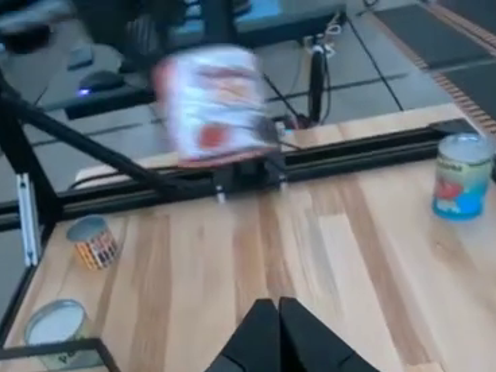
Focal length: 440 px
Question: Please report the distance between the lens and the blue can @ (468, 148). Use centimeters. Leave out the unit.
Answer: 56.3

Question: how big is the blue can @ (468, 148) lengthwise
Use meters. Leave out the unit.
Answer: 0.117

